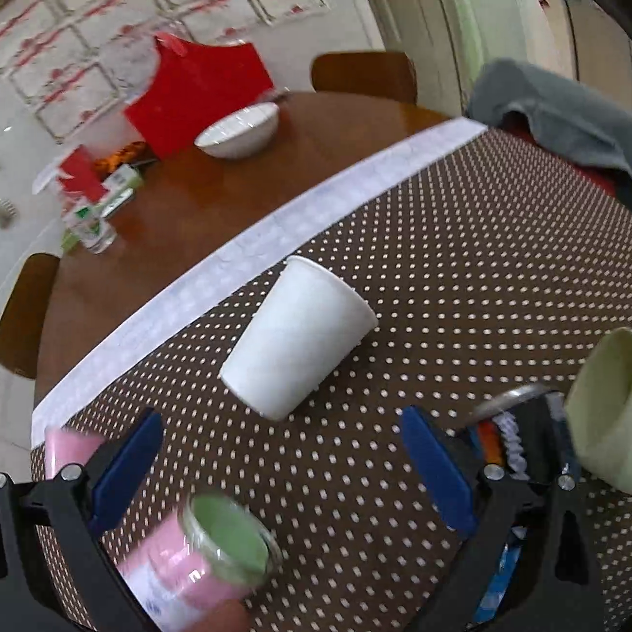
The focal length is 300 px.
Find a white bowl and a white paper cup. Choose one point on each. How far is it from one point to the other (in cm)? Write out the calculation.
White bowl: at (236, 137), depth ≈ 42.1 cm
White paper cup: at (311, 319), depth ≈ 16.4 cm
Offset across the image ≈ 32.0 cm
Depth offset = 42.1 - 16.4 = 25.7 cm
Distance = √(offset across the image² + depth offset²) = √(32.0² + 25.7²) = 41.0 cm
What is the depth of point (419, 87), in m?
1.446
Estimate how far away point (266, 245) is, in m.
0.306
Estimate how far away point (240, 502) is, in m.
0.179
